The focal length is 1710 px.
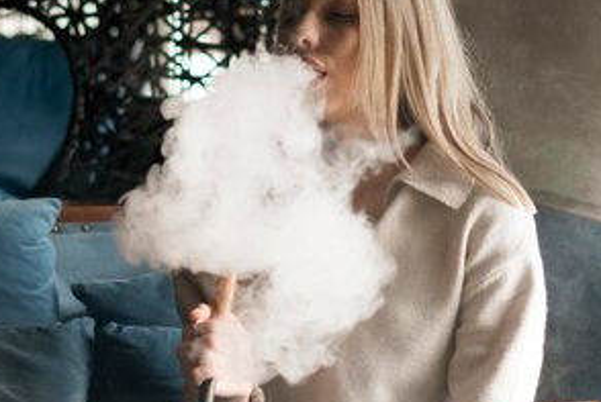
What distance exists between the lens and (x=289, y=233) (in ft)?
6.98

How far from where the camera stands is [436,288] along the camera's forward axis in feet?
7.57

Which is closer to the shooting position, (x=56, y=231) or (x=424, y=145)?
(x=424, y=145)

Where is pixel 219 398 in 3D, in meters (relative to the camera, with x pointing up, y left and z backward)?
(-0.25, 0.10, -2.13)

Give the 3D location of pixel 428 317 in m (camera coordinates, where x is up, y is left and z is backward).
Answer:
(-0.16, -0.17, -2.31)

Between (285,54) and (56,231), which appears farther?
(56,231)

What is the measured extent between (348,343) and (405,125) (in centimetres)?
33

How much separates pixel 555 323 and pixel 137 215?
1.04m

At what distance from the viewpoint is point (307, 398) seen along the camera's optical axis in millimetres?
2322

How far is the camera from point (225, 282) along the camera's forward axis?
1.89 meters

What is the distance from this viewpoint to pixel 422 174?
7.68 feet

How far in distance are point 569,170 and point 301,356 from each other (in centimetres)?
109

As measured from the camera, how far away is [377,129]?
92.7 inches

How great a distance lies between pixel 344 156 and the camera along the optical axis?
2.39 m

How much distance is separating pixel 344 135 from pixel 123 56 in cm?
114

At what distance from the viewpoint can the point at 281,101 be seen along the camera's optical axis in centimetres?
224

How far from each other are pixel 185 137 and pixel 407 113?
42cm

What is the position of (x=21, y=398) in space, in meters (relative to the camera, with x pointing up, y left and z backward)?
(-0.29, 0.41, -2.53)

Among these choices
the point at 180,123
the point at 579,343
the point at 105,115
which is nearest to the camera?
the point at 180,123

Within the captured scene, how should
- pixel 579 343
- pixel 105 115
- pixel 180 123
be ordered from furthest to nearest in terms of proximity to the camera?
1. pixel 105 115
2. pixel 579 343
3. pixel 180 123

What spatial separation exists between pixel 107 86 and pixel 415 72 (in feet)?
3.81

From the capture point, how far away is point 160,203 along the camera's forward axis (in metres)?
2.09

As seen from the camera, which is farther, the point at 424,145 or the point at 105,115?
the point at 105,115
